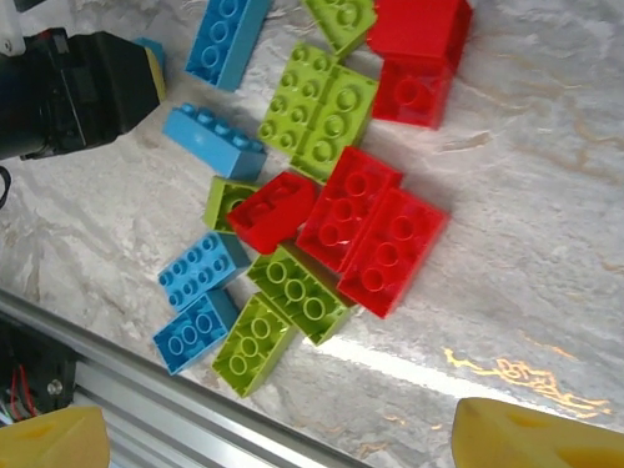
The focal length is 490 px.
> Is it wrong to say the small red lego at [406, 226] isn't to the left of the green brick at [262, 333]? Answer in JSON.
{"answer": "no"}
> If the green brick at [262, 333] were moved slightly leftward in the frame, would it get farther from the small red lego at [406, 226] in the image? Answer in JSON.
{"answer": "yes"}
> Would a line sliding down from the top of the photo reach the small red lego at [406, 226] before the green brick at [262, 333]? Answer in JSON.
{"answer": "yes"}
